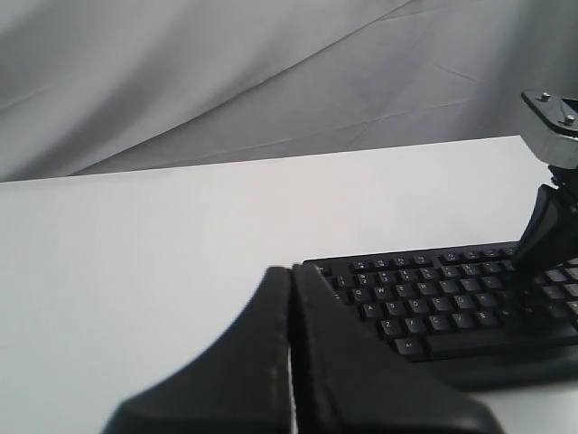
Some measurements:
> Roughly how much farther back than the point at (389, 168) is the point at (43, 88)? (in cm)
~18.5 cm
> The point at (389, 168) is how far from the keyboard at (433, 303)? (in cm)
~28.0 cm
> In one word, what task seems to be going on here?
Typing
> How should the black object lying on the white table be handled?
Press its keys lightly one at a time, without pushing it across the table.
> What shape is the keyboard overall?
A flat rectangle
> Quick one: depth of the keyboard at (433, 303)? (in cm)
~35.6 cm
